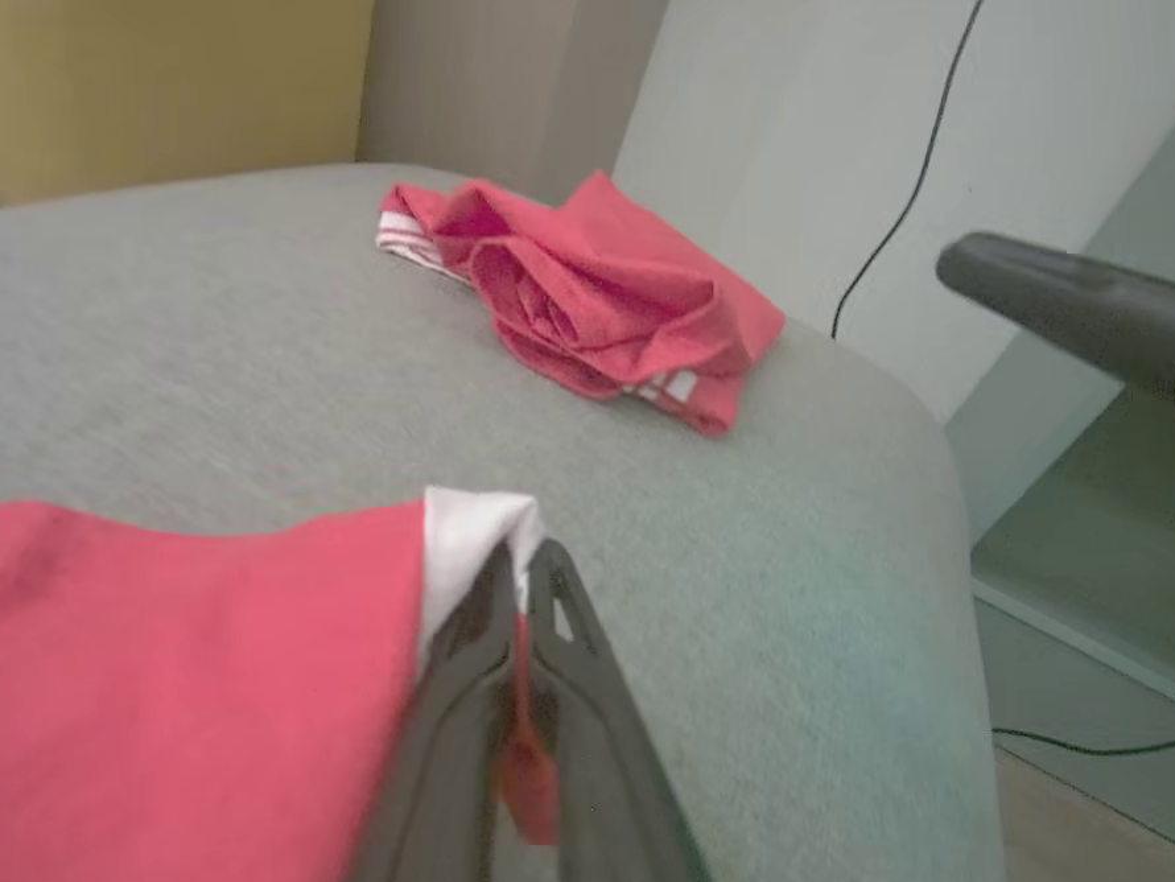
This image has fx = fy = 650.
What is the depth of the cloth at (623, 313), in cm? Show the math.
True size: about 15.3 cm
Opposite edges: (457, 188), (738, 400)
Size in the image = sqrt((738 - 457)^2 + (400 - 188)^2) = 352 px
Distance from the camera = focal length * true size / size in the image = 650 * 15.3 / 352 = 28.3 cm
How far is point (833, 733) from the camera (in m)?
0.187
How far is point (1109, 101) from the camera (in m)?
0.596
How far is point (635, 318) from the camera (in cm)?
26.8
